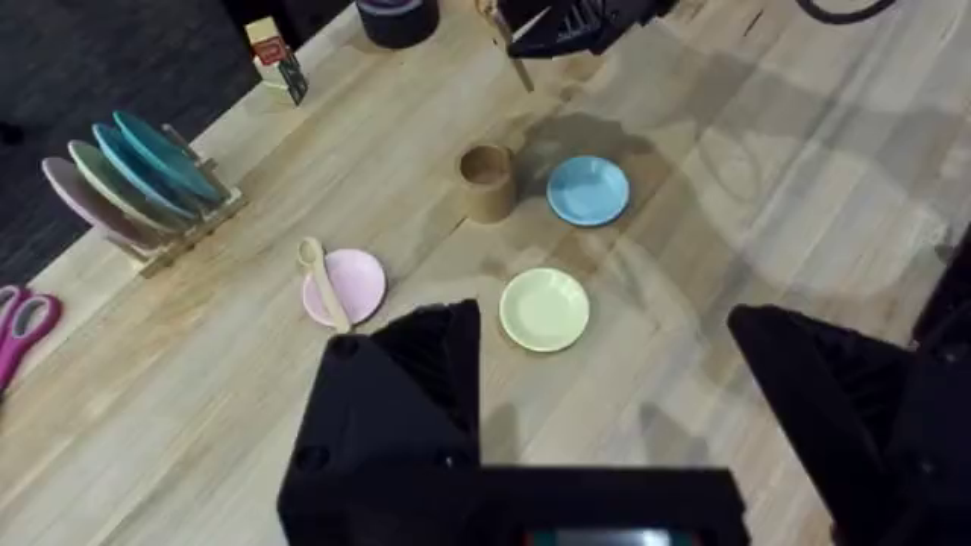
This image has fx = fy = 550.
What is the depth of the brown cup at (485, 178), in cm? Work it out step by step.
Actual size ≈ 7.4 cm
Opposite edges: (482, 144), (490, 222)
Size in pixels = √((490 - 482)² + (222 - 144)²) = 78 px
Depth = focal length · actual size / size in pixels = 550 · 7.4 / 78 = 52.2 cm
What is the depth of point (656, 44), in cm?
62.1
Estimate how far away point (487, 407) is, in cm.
47.4
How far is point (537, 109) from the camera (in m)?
0.599
